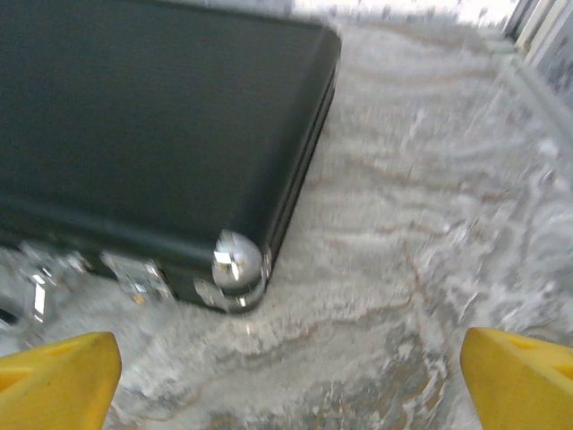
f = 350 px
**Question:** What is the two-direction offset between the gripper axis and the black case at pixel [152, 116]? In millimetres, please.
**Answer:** 71 mm left, 41 mm up

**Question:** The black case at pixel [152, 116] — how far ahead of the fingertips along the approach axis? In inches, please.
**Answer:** 4.6 in

